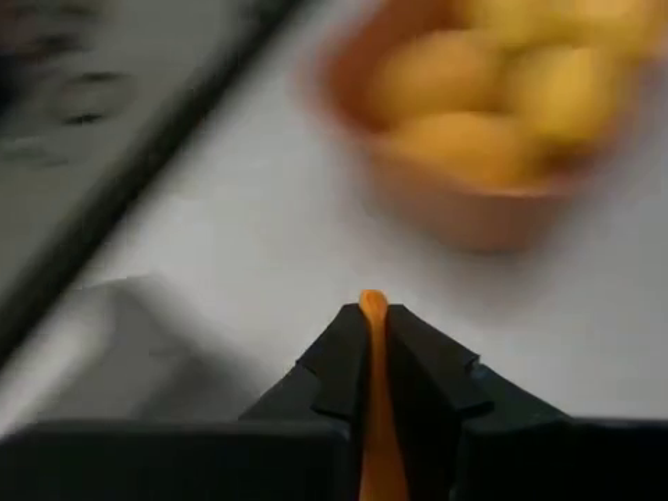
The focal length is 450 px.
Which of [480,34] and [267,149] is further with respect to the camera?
[267,149]

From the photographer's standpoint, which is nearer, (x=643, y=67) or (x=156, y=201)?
(x=643, y=67)

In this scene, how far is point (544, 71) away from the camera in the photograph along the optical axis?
0.777 ft

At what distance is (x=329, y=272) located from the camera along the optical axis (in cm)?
26.9

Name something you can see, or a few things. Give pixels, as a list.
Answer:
- thin orange stick (372,405)

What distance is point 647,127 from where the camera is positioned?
0.861ft

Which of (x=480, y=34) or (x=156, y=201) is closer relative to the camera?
(x=480, y=34)

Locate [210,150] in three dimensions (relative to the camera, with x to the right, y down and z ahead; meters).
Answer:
(-0.093, -0.075, 0.340)

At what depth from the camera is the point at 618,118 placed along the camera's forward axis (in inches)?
8.49

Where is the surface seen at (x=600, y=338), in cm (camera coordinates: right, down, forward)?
(12.9, 4.3, 21.7)

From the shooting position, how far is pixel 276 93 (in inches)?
13.82

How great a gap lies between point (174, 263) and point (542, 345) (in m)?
0.226

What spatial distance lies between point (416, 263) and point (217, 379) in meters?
0.130

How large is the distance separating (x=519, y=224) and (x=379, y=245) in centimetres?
8.7

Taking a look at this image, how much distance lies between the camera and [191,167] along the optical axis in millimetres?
336

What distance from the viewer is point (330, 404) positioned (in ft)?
0.202

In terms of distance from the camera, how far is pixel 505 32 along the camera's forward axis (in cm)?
26.8

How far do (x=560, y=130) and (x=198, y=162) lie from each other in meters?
0.242
